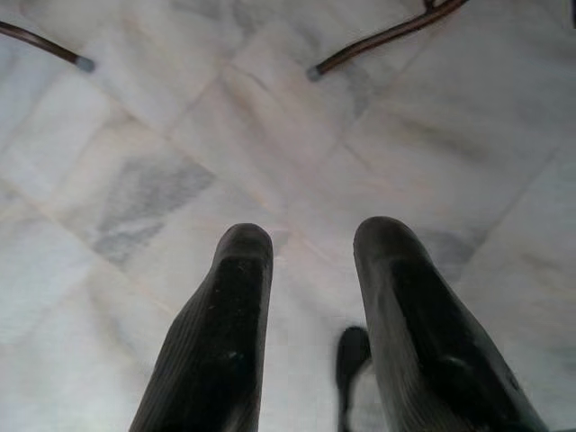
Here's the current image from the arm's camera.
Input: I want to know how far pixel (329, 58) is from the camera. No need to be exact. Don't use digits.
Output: Twenty-seven inches
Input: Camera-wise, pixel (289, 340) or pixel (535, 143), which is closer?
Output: Pixel (289, 340)
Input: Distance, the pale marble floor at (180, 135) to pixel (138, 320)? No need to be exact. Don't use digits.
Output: Fourteen inches
